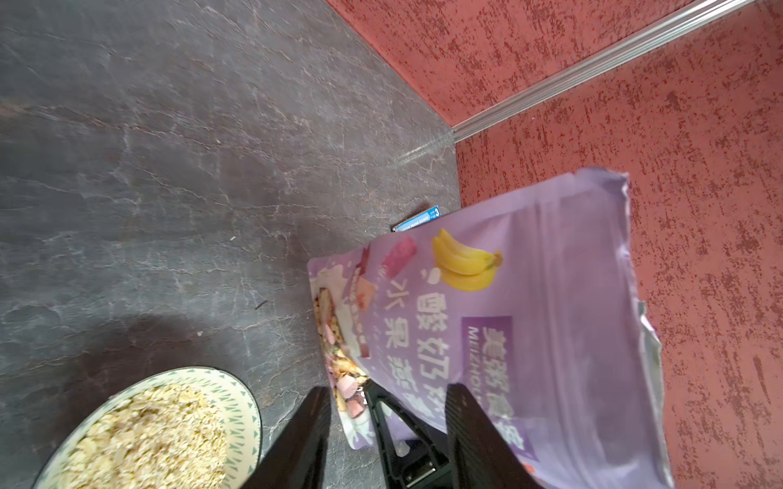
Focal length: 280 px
forward reach from the gripper tips to the bowl at <224, 389> ... 0.08 metres
TCP lateral offset to the bowl at <224, 389> ... 0.13 metres left
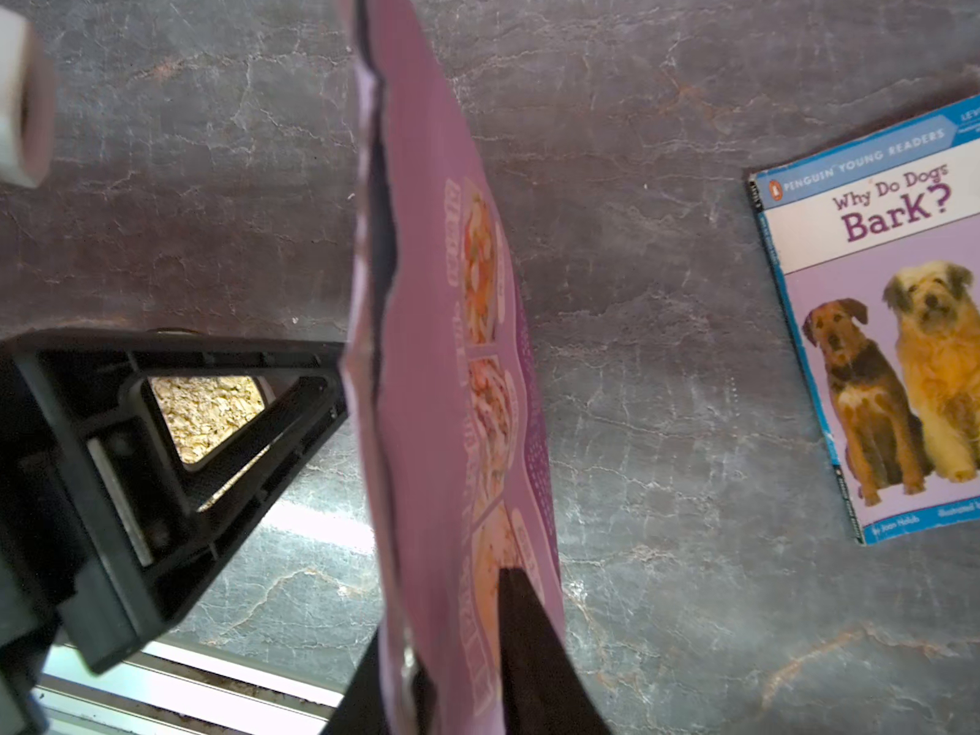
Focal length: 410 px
forward reach from the gripper tips to the dog book at <908, 223> ... 0.20 metres
TCP lateral offset to the dog book at <908, 223> ... 0.28 metres right
